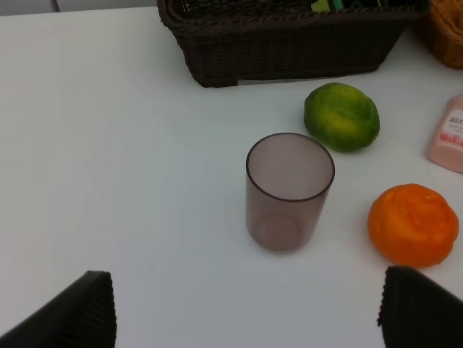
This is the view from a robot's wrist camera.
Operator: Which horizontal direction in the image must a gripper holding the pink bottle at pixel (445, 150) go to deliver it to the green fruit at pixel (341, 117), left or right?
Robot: left
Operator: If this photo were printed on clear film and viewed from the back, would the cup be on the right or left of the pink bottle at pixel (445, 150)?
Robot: right
